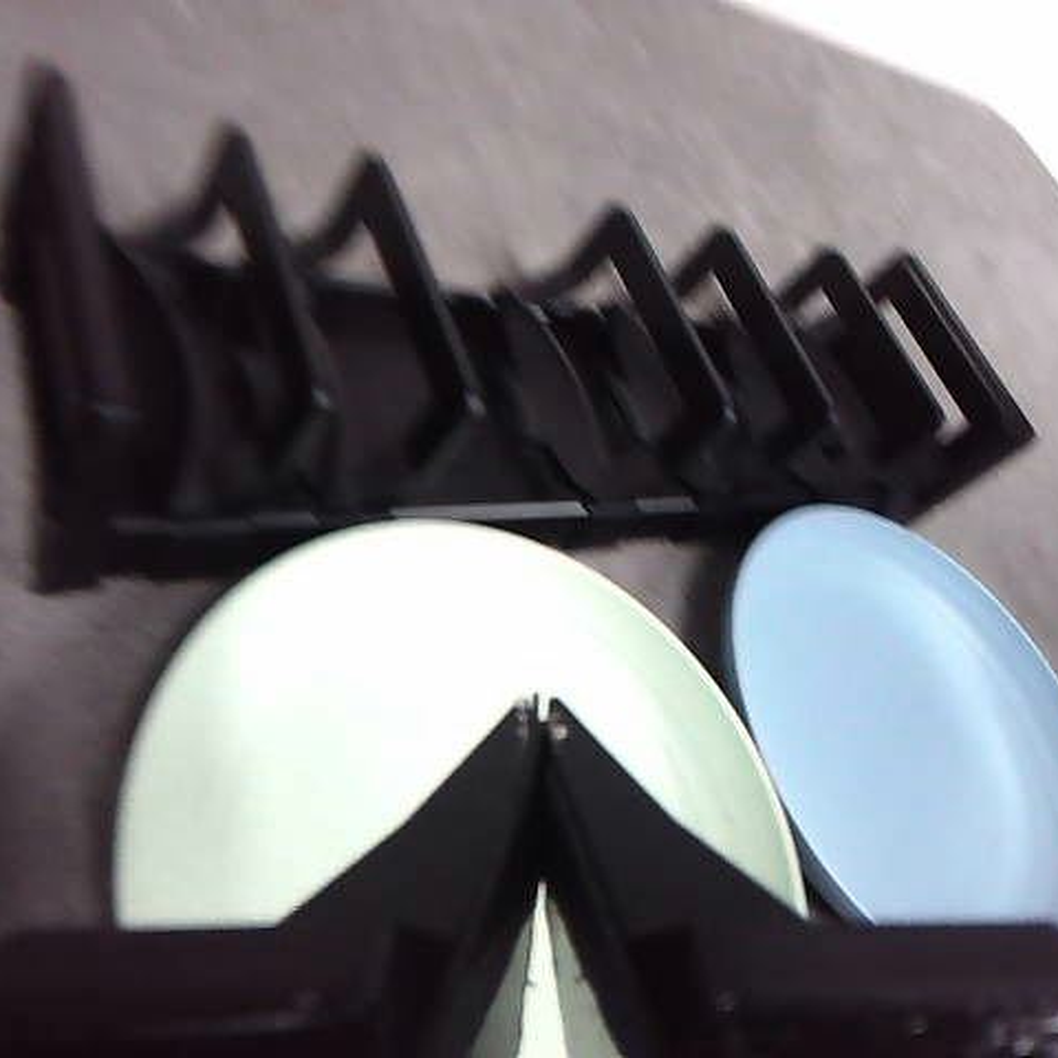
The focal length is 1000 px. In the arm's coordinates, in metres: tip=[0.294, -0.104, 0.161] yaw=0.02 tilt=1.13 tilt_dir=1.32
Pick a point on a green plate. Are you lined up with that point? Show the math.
Green plate: pixel (415, 728)
Where the gripper would land, going straight down: (219, 1022)
Error right in the picture ≈ 0.043 m
Error up in the picture ≈ 0.088 m
Picture right, in the arm's axes = (cos(yaw), sin(yaw)) = (cos(0.02), sin(0.02)) = (1.000, 0.020)
Picture up, in the arm's axes = (-sin(yaw), cos(yaw)) = (-0.020, 1.000)
Move = error right · picture right + error up · picture up = 0.043 · (1.000, 0.020) + 0.088 · (-0.020, 1.000) = (0.041, 0.089) m
New position = tip + move = (0.294, -0.104) + (0.041, 0.089) = (0.335, -0.015) m
Distance to move = √(0.041² + 0.089²) = 0.098 m
Lined up (within 0.02 m)? 0.098 ≥ 0.02, so no
